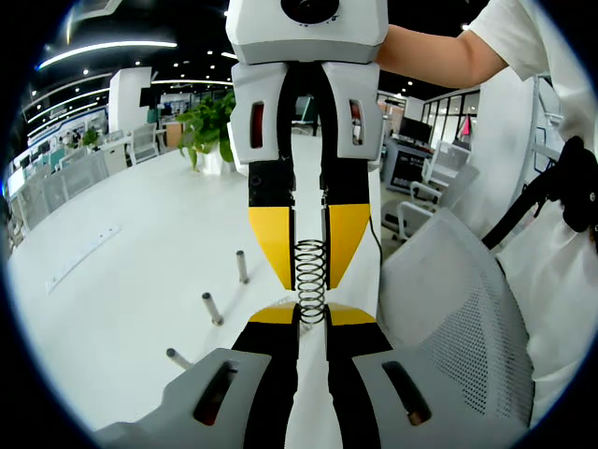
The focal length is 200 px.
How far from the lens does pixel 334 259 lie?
0.098m

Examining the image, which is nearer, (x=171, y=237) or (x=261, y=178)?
(x=261, y=178)

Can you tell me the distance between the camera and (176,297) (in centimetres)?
23.0

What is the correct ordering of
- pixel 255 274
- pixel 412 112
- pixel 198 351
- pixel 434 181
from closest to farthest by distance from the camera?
pixel 198 351 → pixel 255 274 → pixel 434 181 → pixel 412 112

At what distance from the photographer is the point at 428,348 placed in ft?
0.540

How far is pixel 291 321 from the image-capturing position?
0.279 feet

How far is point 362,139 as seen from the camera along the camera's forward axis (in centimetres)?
8.9

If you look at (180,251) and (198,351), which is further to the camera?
(180,251)

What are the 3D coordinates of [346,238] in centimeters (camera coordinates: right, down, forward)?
(2.0, 1.0, 9.6)

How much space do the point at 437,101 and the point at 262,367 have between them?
637.5 centimetres

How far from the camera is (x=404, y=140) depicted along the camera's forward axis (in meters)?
2.758

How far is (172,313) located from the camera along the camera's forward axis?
206mm

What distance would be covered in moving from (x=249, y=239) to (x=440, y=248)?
0.333 metres

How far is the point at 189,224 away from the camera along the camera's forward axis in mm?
388

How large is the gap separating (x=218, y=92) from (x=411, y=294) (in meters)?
6.845

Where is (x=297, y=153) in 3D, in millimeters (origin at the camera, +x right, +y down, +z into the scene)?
(-46, -344, 1015)

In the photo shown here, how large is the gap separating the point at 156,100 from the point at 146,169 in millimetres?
3456

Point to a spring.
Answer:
(310, 282)
